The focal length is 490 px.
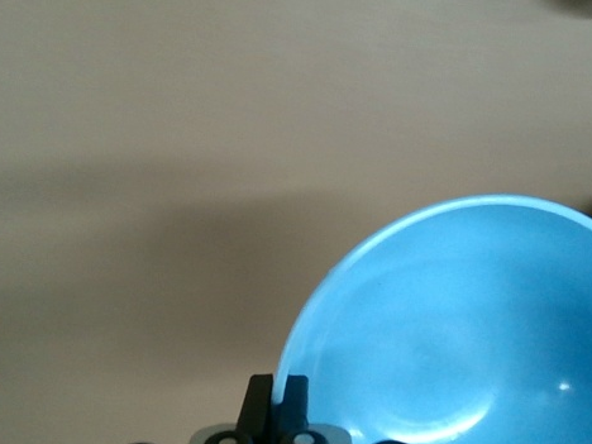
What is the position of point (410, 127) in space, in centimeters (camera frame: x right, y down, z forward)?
(8.6, -7.1, 36.5)

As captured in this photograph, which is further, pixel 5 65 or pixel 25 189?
pixel 25 189

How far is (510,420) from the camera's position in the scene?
16.8cm

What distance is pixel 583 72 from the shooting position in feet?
1.204

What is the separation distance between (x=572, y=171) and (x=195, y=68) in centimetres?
30.4

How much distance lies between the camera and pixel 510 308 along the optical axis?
168mm

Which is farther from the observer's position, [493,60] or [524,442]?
[493,60]

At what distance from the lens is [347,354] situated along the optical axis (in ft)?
0.569

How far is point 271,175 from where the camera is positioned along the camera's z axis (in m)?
0.364

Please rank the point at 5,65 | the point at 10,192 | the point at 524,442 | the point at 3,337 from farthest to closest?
the point at 3,337 > the point at 10,192 > the point at 5,65 > the point at 524,442

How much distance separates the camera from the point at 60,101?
0.336 m

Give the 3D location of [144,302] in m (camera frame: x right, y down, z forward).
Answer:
(-0.116, 0.062, 0.381)

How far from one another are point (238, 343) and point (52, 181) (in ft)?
0.608

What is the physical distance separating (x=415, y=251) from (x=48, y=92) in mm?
284

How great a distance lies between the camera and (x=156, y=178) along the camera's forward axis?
0.357 metres

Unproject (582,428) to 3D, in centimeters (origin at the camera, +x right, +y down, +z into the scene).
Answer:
(9.4, 6.8, 15.7)

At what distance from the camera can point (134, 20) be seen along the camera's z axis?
0.327 m

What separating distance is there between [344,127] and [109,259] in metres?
0.201

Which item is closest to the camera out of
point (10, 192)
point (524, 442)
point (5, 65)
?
point (524, 442)

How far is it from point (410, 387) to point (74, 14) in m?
0.308

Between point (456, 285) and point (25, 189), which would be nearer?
point (456, 285)

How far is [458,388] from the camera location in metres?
0.176

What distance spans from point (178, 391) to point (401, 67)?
0.309 m
